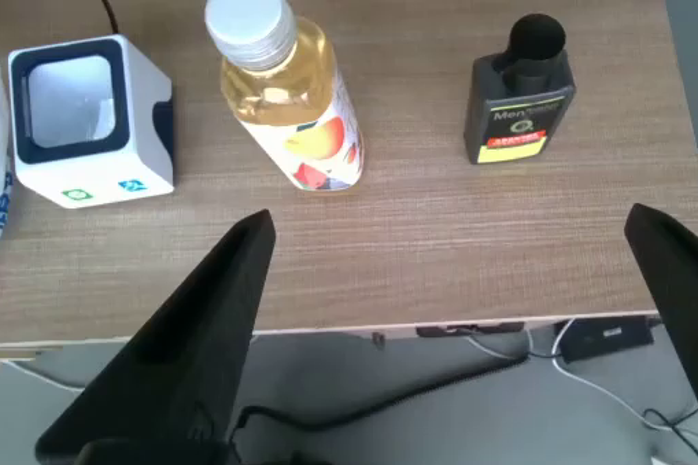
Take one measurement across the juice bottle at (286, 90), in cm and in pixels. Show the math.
True span ~ 6.2 cm
Edges: (232, 109), (339, 73)
Span in pixels = sqrt((339 - 232)**2 + (109 - 73)**2) = 113 px
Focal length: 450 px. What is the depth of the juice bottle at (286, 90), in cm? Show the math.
Depth = focal length * true span / span in pixels = 450 * 6.2 / 113 = 24.7 cm
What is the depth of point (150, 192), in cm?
37.1
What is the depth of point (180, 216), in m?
0.38
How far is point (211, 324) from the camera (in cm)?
8.2
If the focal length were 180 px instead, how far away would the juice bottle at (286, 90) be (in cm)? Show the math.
Depth = focal length * true span / span in pixels = 180 * 6.2 / 113 = 9.9 cm
